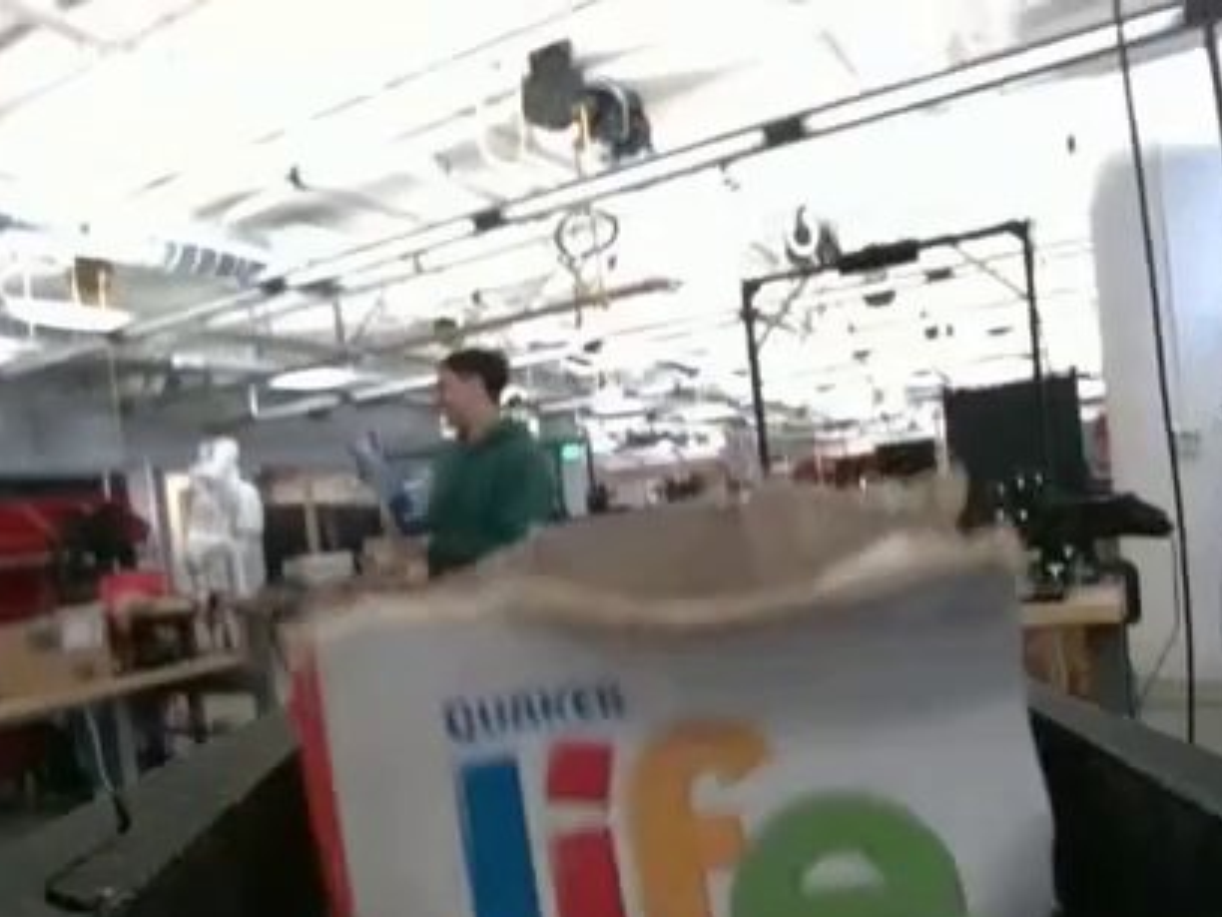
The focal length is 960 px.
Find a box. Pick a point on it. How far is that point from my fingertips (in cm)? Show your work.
Where the fingertips would meet: pixel (670, 707), depth ~ 10.9 cm
Box: pixel (43, 654), depth ~ 303.1 cm
Forward = object depth - fingertip depth = 303.1 - 10.9 = 292.2 cm
Right of the fingertips ~ -171.0 cm
Down from the fingertips ~ 33.6 cm
Straight-line distance = sqrt(forward**2 + right**2 + down**2) = sqrt(292.2**2 + (-171.0)**2 + 33.6**2) = 340.2 cm
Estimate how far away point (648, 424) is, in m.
4.641
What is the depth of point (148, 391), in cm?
491.6
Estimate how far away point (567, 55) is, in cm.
350.5
